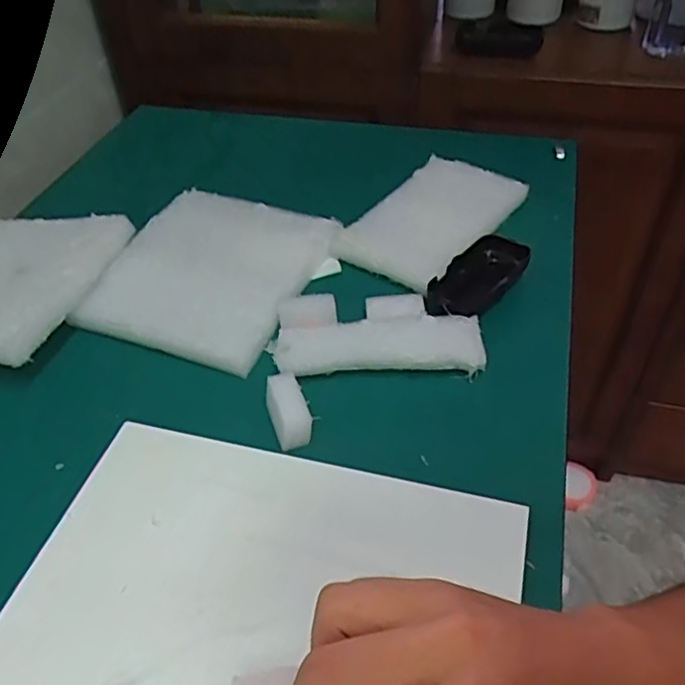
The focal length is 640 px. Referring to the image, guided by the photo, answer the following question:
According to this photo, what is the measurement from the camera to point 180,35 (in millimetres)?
940

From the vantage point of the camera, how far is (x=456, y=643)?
209 millimetres

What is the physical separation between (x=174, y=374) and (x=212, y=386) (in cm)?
3.8

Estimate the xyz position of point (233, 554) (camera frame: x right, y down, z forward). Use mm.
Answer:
(-69, 134, 403)

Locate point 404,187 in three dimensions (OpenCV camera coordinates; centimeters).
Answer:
(6.9, -17.2, 70.4)

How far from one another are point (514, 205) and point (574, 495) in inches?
33.74

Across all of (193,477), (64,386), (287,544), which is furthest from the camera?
(64,386)

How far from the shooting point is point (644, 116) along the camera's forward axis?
2.687 feet

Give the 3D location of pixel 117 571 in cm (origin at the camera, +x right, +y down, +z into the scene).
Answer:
(-14.1, 14.3, 39.9)

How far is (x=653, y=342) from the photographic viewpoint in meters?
1.046

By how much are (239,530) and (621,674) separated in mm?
249

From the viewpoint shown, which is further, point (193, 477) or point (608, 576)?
point (608, 576)

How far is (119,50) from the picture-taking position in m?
0.968

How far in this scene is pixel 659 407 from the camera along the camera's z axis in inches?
45.55

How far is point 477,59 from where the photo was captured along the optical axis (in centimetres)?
90.4

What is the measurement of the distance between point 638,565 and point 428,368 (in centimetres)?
95.1

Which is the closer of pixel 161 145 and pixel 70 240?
pixel 70 240

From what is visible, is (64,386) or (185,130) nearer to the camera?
(64,386)

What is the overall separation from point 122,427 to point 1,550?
11.3 centimetres

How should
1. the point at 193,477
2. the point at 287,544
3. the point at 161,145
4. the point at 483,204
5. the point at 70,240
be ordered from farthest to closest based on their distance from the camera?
the point at 161,145 > the point at 483,204 > the point at 70,240 > the point at 193,477 > the point at 287,544

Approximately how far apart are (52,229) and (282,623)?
45.7cm

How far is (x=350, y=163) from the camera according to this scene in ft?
2.935

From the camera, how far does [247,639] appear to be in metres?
0.365
